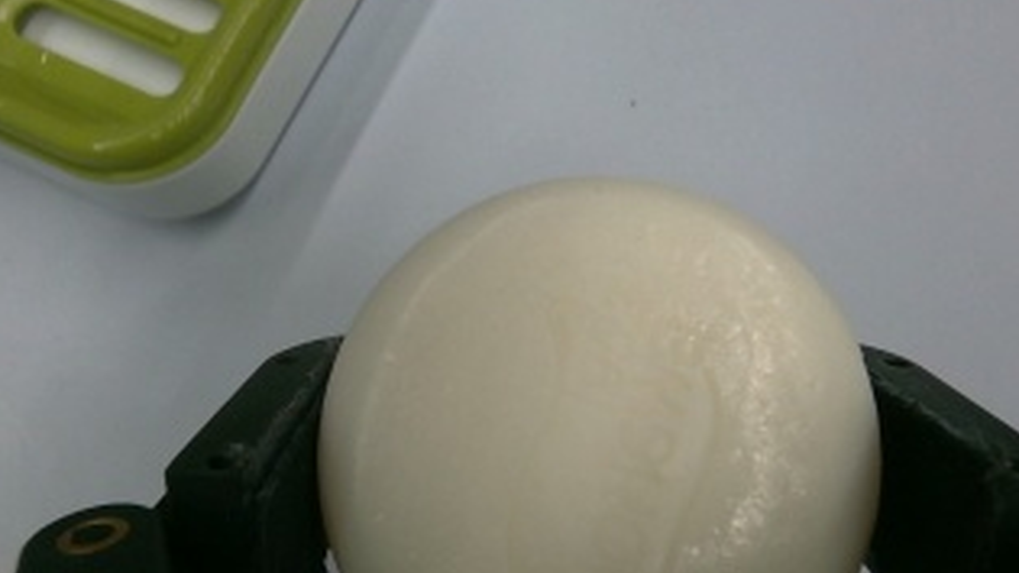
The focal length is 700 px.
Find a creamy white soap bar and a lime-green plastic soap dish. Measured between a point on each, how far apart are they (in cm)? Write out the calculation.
Creamy white soap bar: pixel (600, 428), depth ≈ 7.2 cm
Lime-green plastic soap dish: pixel (124, 59), depth ≈ 15.8 cm
Difference across the image ≈ 12.2 cm
Depth difference = 15.8 - 7.2 = 8.6 cm
Total distance = √(difference across the image² + depth difference²) = √(12.2² + 8.6²) = 14.9 cm
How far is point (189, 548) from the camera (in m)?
0.067
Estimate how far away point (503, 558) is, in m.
0.071
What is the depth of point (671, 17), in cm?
17.3
